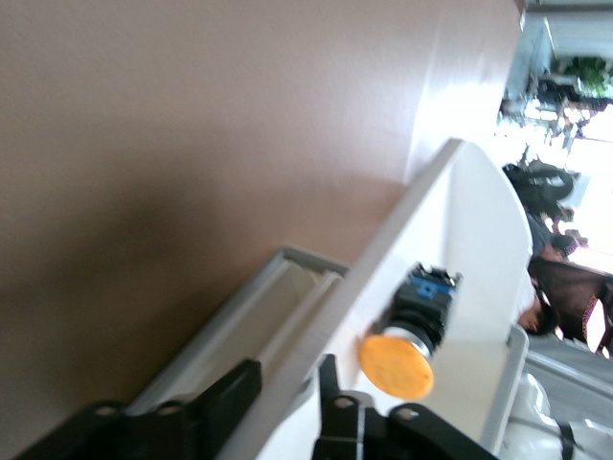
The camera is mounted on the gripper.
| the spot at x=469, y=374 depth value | 337 millimetres |
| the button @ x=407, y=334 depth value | 207 millimetres |
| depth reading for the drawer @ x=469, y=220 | 290 millimetres |
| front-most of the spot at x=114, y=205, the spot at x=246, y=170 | the spot at x=114, y=205 |
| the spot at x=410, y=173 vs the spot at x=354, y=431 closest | the spot at x=354, y=431 |
